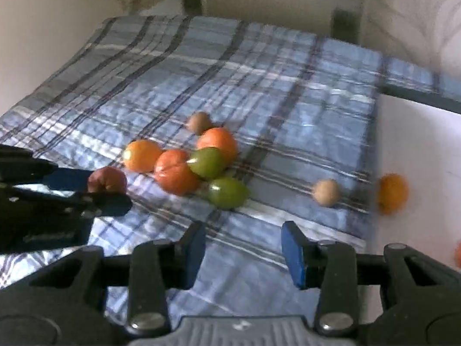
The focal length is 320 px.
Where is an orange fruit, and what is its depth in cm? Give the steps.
Location: (173, 175)
Edges: (164, 151), (184, 194)
Apparent size = √((184 − 164)² + (194 − 151)²) = 47 px
Real size ≈ 4.1 cm
Depth = focal length × real size ÷ apparent size = 320 × 4.1 ÷ 47 = 27.9 cm
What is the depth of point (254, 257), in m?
0.23
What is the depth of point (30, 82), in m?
0.55
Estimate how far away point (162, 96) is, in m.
0.41
